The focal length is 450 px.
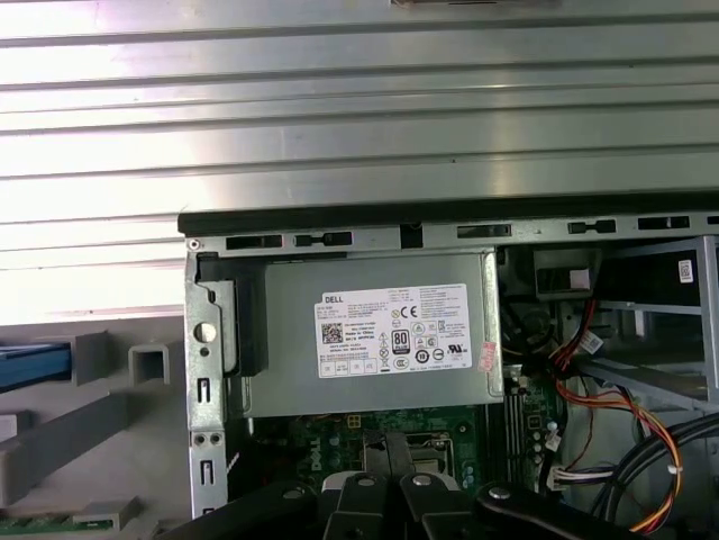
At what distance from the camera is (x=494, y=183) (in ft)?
1.272

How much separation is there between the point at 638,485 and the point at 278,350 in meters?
0.349

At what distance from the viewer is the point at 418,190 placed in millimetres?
385

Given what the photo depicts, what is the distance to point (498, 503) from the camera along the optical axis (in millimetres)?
98

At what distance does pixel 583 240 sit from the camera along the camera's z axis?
218 mm

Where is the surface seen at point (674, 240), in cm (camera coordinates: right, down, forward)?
(17.8, -2.0, 24.8)

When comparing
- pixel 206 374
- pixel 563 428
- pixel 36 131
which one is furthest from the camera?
pixel 36 131

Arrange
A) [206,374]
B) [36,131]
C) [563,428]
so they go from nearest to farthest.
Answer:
1. [206,374]
2. [563,428]
3. [36,131]

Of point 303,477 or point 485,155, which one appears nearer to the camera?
point 303,477

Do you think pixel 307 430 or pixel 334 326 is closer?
pixel 334 326

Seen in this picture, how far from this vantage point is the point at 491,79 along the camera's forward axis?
1.282 feet

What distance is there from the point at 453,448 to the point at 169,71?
15.74 inches

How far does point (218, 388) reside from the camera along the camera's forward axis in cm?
20.5

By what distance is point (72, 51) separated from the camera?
1.251 feet

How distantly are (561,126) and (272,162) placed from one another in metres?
0.256

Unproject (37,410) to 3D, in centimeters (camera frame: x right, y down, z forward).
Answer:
(-26.6, 11.1, 36.2)

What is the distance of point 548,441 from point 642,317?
133mm

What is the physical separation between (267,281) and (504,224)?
4.72 inches

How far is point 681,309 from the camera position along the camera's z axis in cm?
24.6

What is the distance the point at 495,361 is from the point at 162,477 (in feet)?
0.980

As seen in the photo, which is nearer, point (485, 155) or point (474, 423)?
point (474, 423)

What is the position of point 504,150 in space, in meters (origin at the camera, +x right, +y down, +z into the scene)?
(0.127, -0.110, 0.389)

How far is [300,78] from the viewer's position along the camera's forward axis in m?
0.386
